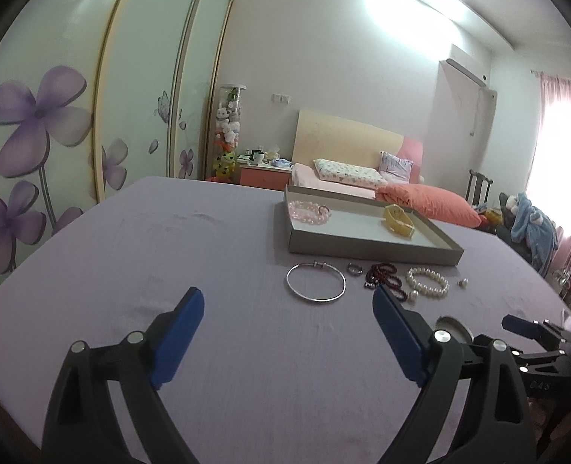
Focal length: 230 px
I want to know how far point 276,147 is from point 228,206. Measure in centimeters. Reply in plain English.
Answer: Measured in 3D, the distance from point 276,147 to point 228,206 is 199.8 centimeters.
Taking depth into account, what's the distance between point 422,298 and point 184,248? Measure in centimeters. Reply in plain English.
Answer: The distance separating point 422,298 and point 184,248 is roughly 31.8 centimeters.
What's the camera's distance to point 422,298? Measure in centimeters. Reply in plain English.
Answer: Looking through the camera, point 422,298 is about 25.7 centimeters away.
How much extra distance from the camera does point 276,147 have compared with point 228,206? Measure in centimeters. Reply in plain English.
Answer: The difference in camera distance, point 276,147 minus point 228,206, is 182.8 centimeters.
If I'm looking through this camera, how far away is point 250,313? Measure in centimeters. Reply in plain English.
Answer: From the look of it, point 250,313 is 20.5 centimeters from the camera.
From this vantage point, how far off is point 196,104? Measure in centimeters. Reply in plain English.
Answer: The camera sees point 196,104 at a depth of 159.6 centimeters.
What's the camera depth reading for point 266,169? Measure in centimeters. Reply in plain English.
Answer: The distance between the lens and point 266,169 is 199.0 centimeters.
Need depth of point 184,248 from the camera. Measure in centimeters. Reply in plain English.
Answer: Point 184,248 lies at roughly 27.8 centimeters from the camera.
